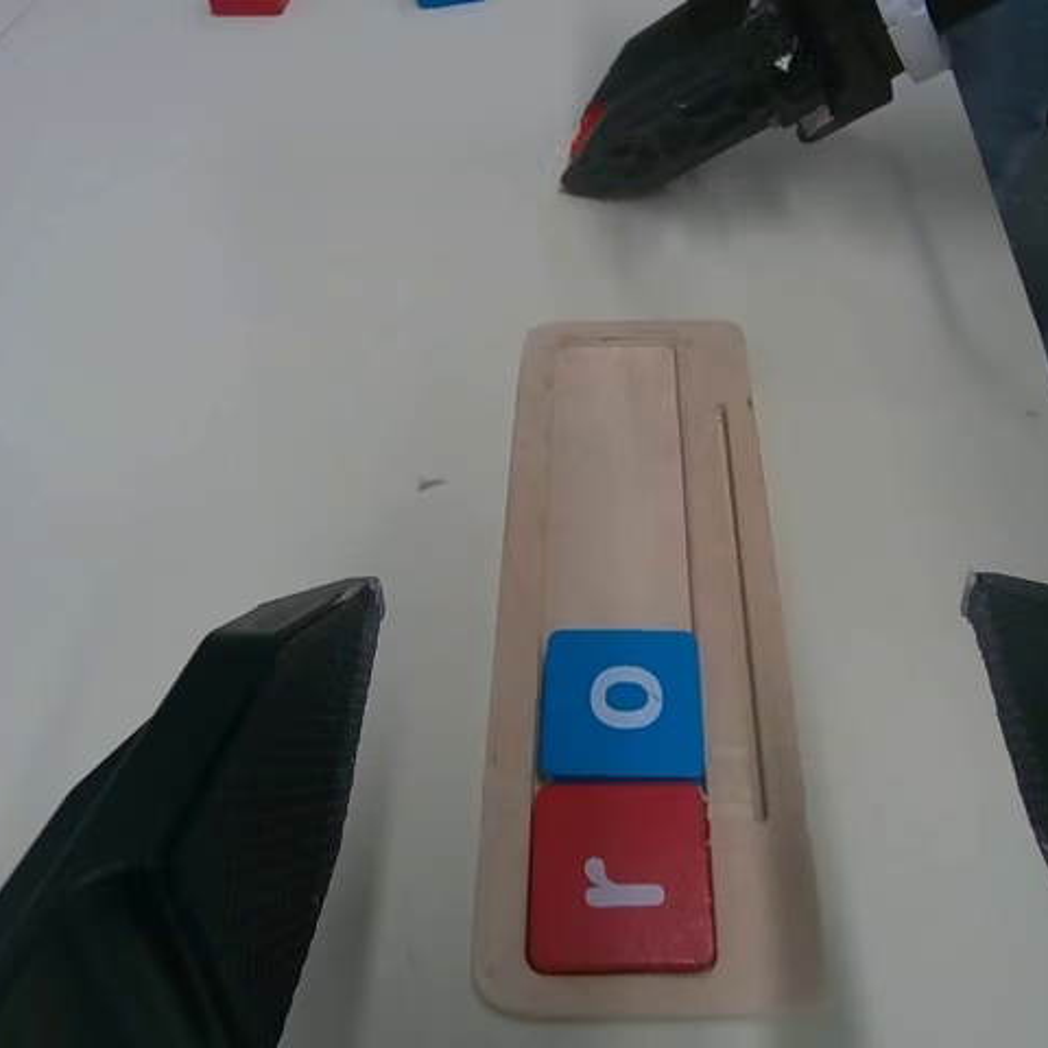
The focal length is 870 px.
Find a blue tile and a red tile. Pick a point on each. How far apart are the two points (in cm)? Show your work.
Blue tile: pixel (623, 693), depth ≈ 16.7 cm
Red tile: pixel (618, 852), depth ≈ 15.0 cm
Gap in the image plane ≈ 2.5 cm
Depth gap = 16.7 - 15.0 = 1.7 cm
Straight-line distance = sqrt(gap in the image plane^2 + depth gap^2) = sqrt(2.5^2 + 1.7^2) = 3.0 cm
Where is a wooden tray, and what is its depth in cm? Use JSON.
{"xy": [638, 529], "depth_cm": 19.9}
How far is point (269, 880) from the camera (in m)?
0.07
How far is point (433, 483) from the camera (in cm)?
21.1
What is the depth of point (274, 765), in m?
0.07
